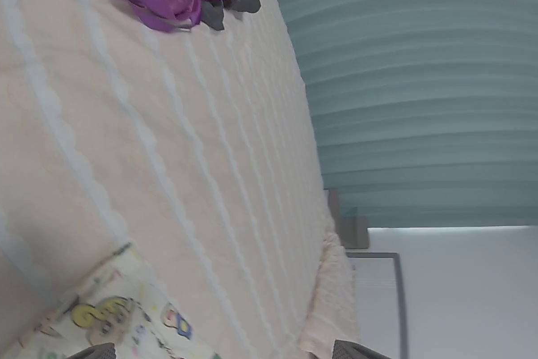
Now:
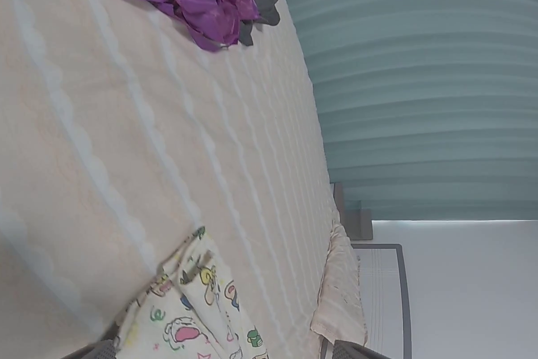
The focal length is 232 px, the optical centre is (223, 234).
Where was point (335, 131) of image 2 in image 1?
[329, 134]
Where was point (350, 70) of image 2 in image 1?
[346, 70]
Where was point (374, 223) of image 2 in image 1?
[371, 231]
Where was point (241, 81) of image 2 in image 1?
[206, 67]
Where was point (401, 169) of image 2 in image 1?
[399, 174]
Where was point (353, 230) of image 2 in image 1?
[348, 239]
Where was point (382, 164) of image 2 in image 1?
[379, 169]
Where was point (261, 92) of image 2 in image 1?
[235, 82]
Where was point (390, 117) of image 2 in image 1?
[388, 120]
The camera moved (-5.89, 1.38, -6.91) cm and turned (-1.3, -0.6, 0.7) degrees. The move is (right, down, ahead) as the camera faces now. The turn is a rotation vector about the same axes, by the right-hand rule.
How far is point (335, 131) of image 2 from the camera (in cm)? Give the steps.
Match in image 1: (329, 134)
Lens distortion: too large to triangulate
Depth by eye ≈ 138.3 cm
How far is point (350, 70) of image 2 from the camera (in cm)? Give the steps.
Match in image 1: (346, 70)
Lens distortion: too large to triangulate
Depth by eye ≈ 108.5 cm
